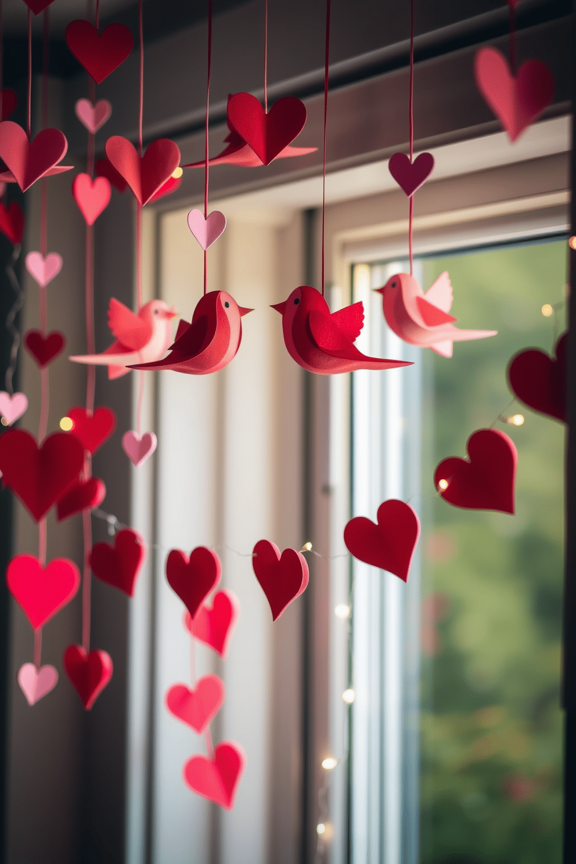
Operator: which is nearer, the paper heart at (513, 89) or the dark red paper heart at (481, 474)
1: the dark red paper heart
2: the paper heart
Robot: 2: the paper heart
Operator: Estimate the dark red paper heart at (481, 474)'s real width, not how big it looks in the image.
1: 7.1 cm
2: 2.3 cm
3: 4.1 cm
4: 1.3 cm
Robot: 1: 7.1 cm
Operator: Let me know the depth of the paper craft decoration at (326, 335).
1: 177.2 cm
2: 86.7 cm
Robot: 2: 86.7 cm
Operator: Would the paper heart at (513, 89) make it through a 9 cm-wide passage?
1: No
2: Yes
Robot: 2: Yes
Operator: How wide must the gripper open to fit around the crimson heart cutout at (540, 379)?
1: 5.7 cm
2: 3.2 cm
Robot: 1: 5.7 cm
